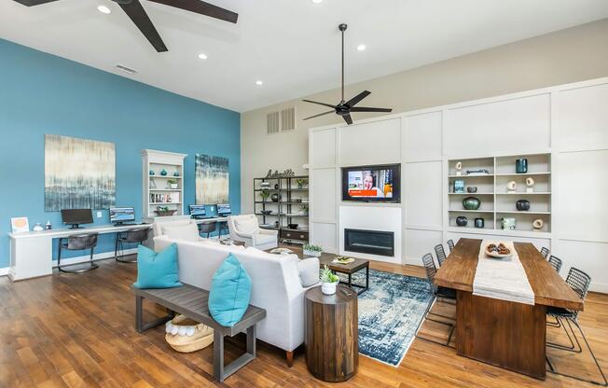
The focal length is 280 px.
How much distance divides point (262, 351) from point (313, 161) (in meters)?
4.60

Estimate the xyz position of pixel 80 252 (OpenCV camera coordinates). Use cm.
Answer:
(-445, 116, 549)

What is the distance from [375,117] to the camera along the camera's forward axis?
19.6 ft

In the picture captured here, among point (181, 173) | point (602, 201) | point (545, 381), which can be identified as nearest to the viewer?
point (545, 381)

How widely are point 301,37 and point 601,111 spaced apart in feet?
14.6

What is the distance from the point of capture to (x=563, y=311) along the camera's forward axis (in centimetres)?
222

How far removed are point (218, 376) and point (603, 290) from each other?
5.13 metres

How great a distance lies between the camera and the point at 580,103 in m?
3.93

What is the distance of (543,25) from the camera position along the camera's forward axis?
429 cm

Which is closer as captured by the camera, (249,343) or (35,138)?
(249,343)

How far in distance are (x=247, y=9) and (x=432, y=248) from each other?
16.1ft

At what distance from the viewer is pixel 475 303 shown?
2309 millimetres

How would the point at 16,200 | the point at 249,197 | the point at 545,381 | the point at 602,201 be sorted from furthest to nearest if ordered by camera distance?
the point at 249,197 > the point at 16,200 > the point at 602,201 > the point at 545,381

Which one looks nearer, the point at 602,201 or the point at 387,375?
the point at 387,375

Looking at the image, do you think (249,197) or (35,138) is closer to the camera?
(35,138)

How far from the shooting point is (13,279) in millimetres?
4402

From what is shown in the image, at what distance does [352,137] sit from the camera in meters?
5.93

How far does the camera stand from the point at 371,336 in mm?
2725

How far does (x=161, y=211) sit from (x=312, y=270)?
532cm

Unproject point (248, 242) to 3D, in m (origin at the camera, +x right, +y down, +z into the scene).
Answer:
(-1.14, 1.01, 5.68)

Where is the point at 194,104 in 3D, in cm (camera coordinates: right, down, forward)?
(-301, -245, 757)

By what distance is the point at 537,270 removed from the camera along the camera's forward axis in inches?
101

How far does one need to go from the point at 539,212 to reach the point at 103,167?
799 cm
